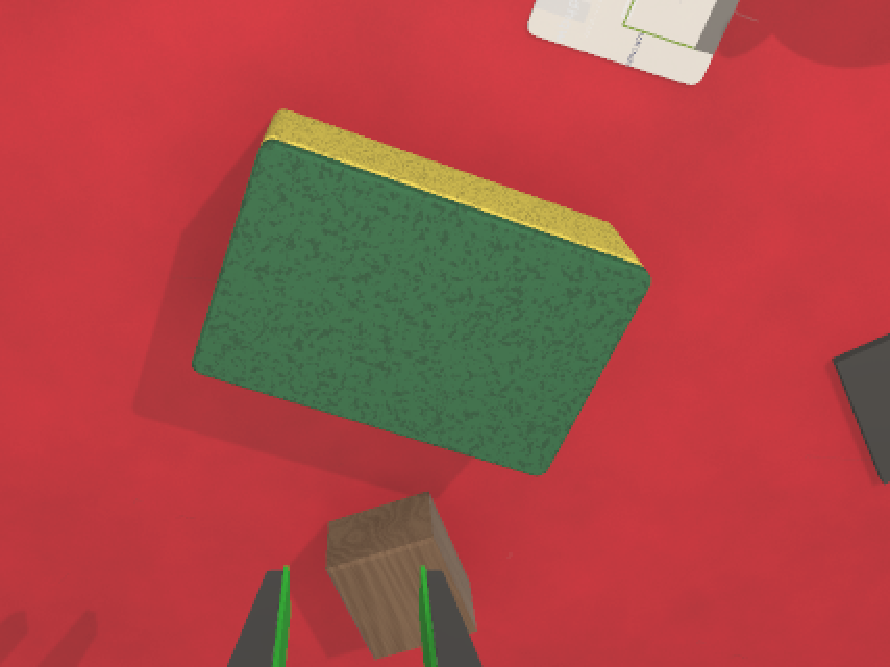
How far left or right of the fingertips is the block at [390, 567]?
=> Right: 0.5 in
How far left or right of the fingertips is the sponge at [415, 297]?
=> Right: 0.7 in
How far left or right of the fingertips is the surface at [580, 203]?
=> Right: 2.8 in
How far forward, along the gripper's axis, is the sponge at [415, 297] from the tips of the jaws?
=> 3.9 in
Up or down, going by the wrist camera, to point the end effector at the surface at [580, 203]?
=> Up
